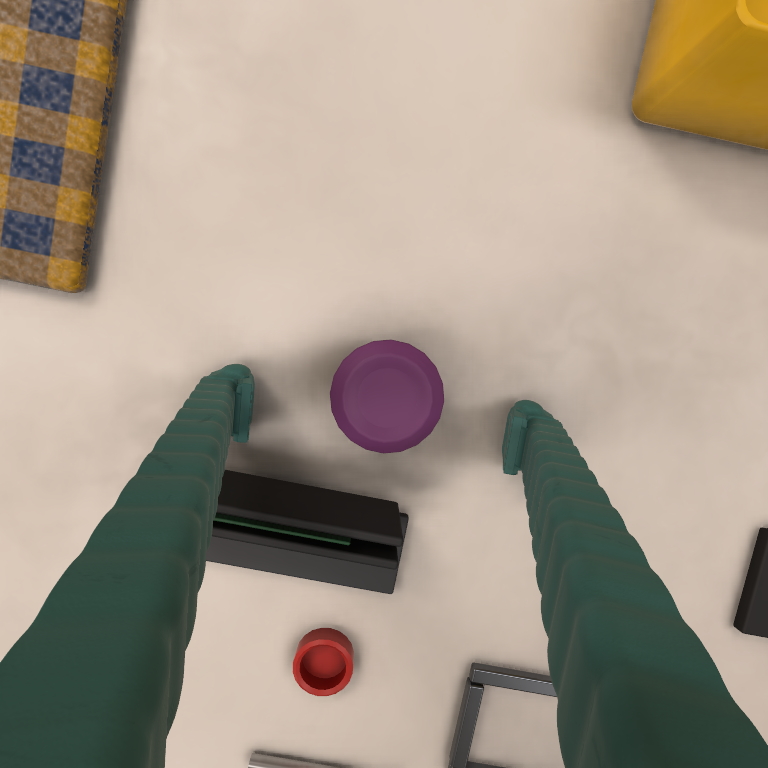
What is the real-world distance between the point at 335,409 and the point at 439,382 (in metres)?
0.065

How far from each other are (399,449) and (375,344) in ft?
0.214

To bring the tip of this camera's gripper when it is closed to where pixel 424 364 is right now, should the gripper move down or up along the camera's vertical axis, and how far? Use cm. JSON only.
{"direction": "up", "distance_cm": 3.4}

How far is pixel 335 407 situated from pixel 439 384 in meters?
0.064

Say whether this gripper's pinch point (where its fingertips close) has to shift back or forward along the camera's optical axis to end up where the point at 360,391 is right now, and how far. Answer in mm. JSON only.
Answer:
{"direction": "back", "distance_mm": 50}

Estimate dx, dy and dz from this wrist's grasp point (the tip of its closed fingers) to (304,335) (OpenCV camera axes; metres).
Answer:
(-0.054, -0.056, -0.002)

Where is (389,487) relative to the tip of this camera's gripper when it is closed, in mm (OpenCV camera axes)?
(7, 54, 8)

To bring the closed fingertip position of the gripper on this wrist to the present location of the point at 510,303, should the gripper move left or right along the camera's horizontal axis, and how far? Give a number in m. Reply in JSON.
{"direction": "right", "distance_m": 0.093}

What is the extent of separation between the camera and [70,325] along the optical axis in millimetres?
297

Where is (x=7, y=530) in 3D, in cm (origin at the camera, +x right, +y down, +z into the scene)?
(-27.4, 10.6, 30.8)

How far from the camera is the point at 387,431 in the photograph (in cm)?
25.4

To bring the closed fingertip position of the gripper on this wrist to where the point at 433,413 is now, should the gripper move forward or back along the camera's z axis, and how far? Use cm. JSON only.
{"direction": "back", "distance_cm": 4.9}

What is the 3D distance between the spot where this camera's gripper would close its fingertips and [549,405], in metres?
0.123

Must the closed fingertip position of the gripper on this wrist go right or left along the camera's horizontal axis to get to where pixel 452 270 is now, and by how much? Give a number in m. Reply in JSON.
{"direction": "right", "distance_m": 0.051}

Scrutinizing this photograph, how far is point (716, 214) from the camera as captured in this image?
0.981 ft

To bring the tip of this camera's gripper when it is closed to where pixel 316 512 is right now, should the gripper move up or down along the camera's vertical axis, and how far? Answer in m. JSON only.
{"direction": "down", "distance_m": 0.055}

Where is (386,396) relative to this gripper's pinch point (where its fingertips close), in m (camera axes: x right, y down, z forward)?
(0.004, -0.015, -0.050)

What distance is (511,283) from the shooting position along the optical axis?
300 mm

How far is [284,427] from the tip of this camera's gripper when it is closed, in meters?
0.070

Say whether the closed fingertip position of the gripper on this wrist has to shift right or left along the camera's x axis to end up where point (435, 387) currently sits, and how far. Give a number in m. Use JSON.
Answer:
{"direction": "right", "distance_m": 0.033}
